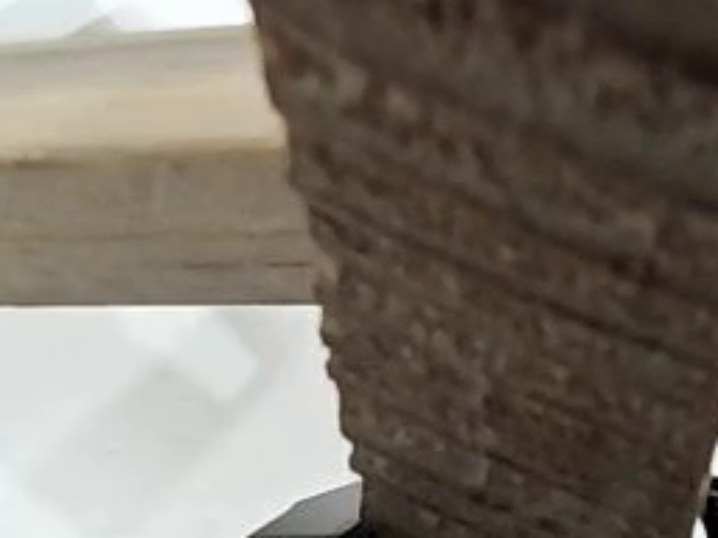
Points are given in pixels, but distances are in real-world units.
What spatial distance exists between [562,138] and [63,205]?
66 mm

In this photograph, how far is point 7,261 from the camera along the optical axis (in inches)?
4.42

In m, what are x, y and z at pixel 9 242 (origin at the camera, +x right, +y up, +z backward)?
(-0.039, 0.002, -0.110)

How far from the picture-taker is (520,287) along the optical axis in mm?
61

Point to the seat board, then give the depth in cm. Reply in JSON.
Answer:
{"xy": [539, 133], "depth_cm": 5.5}

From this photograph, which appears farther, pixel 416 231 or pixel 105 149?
pixel 105 149

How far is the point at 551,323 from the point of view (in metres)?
0.061

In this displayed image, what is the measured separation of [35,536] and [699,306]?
7.17 inches

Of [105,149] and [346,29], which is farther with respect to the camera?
[105,149]

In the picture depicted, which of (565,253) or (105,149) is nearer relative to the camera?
(565,253)

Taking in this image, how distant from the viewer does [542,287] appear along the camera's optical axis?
0.060 metres

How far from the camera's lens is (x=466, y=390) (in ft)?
0.217

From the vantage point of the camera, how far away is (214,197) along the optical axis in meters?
0.097

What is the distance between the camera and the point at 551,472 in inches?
2.65

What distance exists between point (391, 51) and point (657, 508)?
0.131ft

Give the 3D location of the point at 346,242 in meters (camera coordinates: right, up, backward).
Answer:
(-0.001, 0.002, -0.064)

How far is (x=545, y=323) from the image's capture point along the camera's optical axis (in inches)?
2.40
